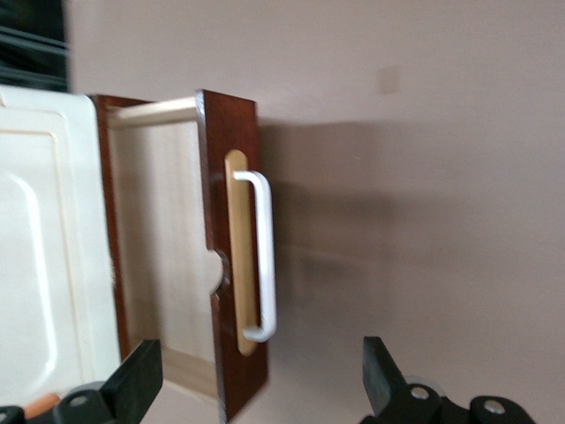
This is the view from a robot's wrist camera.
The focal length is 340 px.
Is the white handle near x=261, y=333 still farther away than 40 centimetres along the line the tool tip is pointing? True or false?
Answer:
False
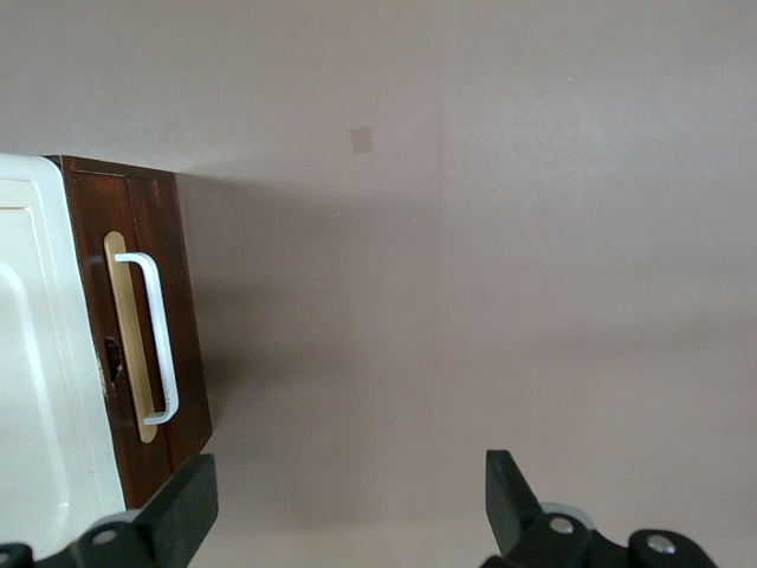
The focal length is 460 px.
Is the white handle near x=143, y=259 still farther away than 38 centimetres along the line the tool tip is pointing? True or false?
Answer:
False
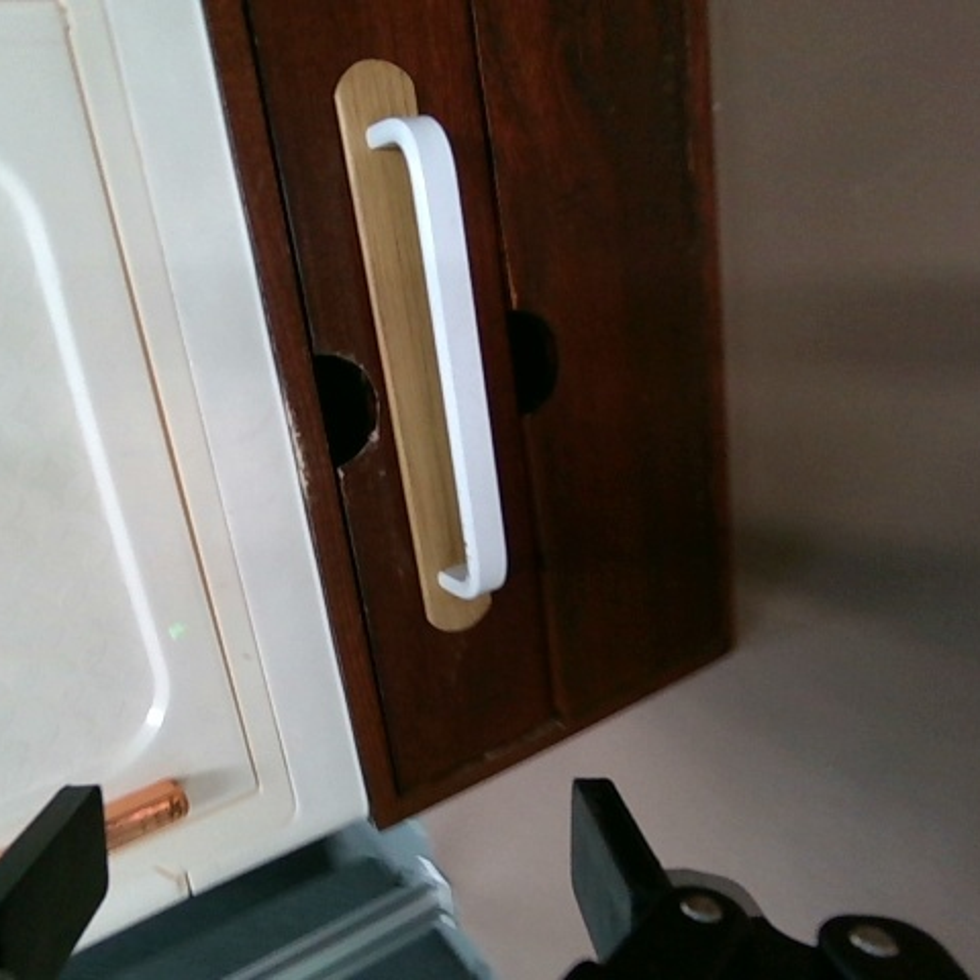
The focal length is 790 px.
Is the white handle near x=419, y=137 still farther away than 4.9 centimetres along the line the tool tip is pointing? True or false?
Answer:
True
